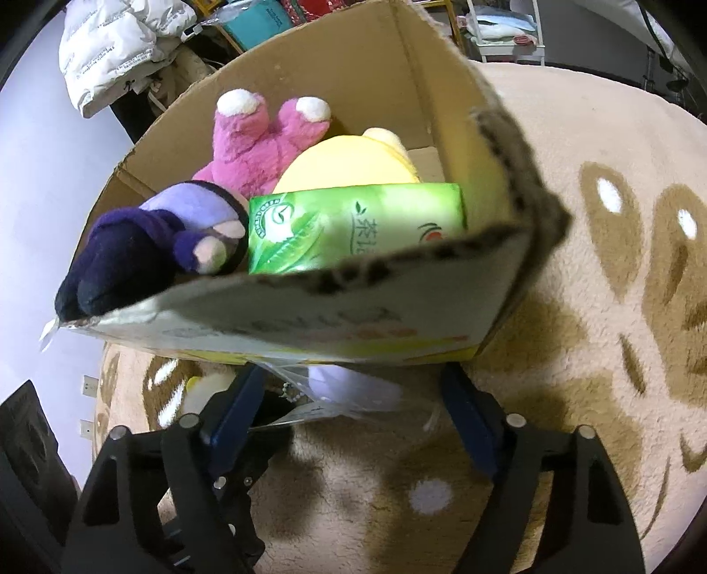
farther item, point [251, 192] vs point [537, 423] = point [251, 192]
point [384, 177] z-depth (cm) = 11
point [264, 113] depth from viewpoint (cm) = 11
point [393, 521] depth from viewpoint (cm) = 10
